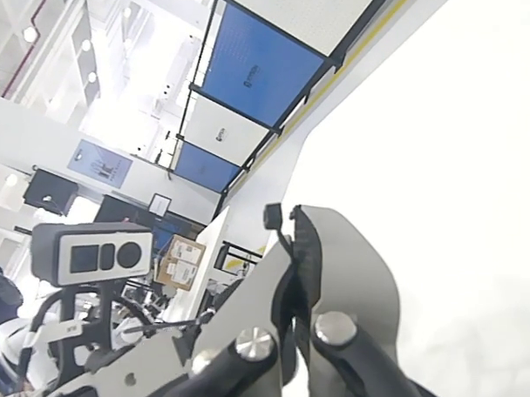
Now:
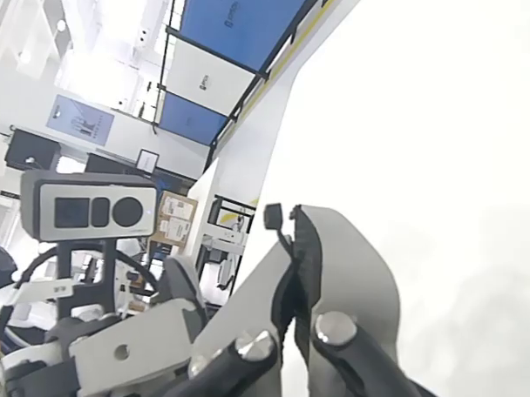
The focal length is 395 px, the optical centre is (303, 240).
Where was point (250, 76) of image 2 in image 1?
[264, 131]
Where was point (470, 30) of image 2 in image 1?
[459, 111]
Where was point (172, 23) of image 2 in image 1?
[195, 81]
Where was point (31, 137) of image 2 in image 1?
[51, 177]
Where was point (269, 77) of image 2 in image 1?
[282, 132]
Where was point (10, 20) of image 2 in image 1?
[45, 71]
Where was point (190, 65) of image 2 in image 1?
[208, 118]
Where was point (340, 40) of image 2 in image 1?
[349, 109]
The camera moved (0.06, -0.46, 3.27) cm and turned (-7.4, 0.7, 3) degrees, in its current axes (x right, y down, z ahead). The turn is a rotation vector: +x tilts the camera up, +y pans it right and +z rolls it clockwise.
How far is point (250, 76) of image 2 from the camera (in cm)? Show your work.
Match in image 1: (264, 131)
Lens distortion: small
Without the rotation = (264, 131) rotated by (7.4, -0.7, -3) degrees = (250, 76)
Shift in x = 250 − 250 = 0 px, too small to triangulate
Depth by eye ≈ 406.9 cm
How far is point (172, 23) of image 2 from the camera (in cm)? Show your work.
Match in image 1: (195, 81)
Lens distortion: small
Without the rotation = (195, 81) rotated by (7.4, -0.7, -3) degrees = (173, 24)
Shift in x = 173 − 172 = 1 px, too small to triangulate
Depth by eye ≈ 349.8 cm
